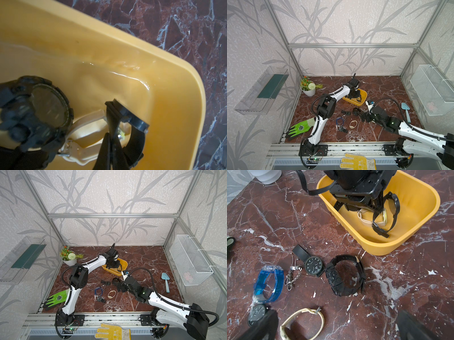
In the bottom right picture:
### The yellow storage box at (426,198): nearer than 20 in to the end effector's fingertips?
yes

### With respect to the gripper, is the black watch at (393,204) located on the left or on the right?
right

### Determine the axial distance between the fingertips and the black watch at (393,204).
18.8 cm

